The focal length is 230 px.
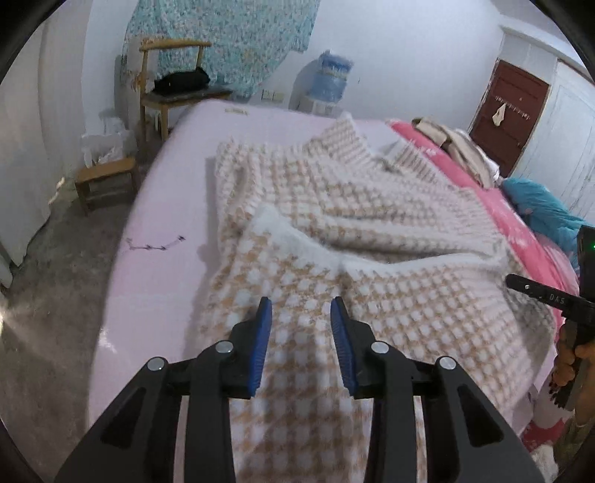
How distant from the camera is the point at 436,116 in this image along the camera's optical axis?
5.783 ft

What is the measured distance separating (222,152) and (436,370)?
26.8cm

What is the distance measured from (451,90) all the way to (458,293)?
8.623 ft

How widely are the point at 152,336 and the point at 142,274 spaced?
52mm

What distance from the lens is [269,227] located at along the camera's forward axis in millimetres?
146

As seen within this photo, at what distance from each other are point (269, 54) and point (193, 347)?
179.5 cm

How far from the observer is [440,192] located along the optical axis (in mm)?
303

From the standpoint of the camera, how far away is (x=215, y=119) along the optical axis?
37.3 cm

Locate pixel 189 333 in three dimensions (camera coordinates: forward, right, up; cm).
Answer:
(12.7, -6.8, -5.4)

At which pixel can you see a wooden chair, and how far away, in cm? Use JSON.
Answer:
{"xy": [175, 93], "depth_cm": 76.7}

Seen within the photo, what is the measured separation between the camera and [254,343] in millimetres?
81

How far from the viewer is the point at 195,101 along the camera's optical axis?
79.9cm

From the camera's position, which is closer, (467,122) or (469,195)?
(469,195)

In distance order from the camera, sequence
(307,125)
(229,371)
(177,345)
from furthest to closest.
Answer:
1. (307,125)
2. (177,345)
3. (229,371)

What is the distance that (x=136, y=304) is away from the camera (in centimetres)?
12.8

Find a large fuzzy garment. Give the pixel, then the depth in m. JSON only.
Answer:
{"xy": [335, 230], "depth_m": 0.169}

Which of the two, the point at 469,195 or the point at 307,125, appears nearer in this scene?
the point at 469,195

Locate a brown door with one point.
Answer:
(510, 112)

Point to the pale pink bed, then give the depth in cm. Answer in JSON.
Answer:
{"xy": [160, 238], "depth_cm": 16.9}

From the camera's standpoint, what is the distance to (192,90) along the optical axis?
2.699 ft

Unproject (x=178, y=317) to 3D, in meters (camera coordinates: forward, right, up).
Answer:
(0.132, -0.077, -0.045)

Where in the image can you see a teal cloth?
(543, 212)
